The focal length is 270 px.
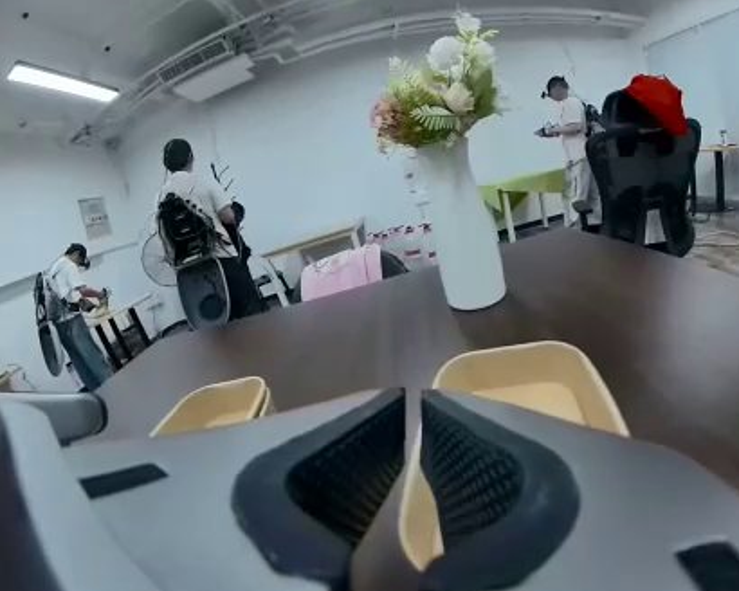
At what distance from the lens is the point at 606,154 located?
736mm

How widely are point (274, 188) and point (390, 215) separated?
1450mm

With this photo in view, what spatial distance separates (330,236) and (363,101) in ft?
5.618

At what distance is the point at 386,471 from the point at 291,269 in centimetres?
353.0

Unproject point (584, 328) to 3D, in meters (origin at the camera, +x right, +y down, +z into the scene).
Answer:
(0.226, 0.043, 0.237)

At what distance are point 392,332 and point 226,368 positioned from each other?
289mm

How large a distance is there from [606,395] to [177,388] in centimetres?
56.0

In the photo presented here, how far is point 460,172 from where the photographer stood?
0.305m

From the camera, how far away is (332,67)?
2.572 meters

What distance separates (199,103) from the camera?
110.93 inches

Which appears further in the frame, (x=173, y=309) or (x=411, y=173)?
(x=173, y=309)

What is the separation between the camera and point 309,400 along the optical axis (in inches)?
12.09

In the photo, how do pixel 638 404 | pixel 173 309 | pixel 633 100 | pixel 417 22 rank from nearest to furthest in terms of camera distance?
pixel 638 404 < pixel 633 100 < pixel 417 22 < pixel 173 309

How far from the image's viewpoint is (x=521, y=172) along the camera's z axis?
273.1 centimetres

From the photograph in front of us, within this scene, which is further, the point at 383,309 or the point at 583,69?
the point at 583,69

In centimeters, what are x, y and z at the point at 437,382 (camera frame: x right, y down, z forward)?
(5.0, 6.8, 20.3)

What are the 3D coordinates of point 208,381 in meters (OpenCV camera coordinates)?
(-0.262, 0.142, 0.422)

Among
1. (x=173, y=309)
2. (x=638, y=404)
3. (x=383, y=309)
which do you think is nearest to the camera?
(x=638, y=404)

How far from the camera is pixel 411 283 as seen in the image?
539 mm

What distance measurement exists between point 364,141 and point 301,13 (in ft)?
5.177

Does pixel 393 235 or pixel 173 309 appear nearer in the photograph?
pixel 393 235

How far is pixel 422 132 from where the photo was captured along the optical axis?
27.2 centimetres

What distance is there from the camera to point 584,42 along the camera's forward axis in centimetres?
197.9
